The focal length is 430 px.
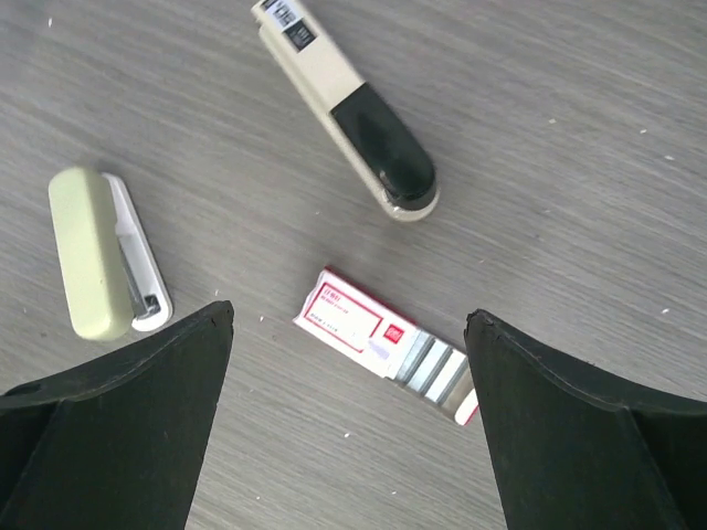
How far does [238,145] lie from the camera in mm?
276

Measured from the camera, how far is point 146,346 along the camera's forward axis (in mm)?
102

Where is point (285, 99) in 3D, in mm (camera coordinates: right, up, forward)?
(-44, 103, 271)

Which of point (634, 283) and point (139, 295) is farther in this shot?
point (139, 295)

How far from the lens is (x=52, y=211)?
0.247 m

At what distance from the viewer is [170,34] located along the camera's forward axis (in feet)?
0.902

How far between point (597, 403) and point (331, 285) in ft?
0.669

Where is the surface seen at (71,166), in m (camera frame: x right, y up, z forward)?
(-0.191, 0.066, 0.289)

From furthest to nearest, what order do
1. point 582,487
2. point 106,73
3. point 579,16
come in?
point 106,73 > point 579,16 > point 582,487

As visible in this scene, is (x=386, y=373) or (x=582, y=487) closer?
(x=582, y=487)

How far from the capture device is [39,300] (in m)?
0.299

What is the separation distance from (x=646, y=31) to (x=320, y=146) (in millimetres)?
201

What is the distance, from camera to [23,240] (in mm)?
296

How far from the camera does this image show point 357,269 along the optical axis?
0.275 m

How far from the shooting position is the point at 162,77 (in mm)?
278

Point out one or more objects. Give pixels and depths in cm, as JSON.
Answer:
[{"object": "longer beige-and-black stapler", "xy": [343, 105], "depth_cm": 21.7}, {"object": "pink-and-white box", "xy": [359, 320], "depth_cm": 26.6}]

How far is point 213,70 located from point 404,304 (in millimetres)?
192

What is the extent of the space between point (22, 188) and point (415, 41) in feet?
0.917
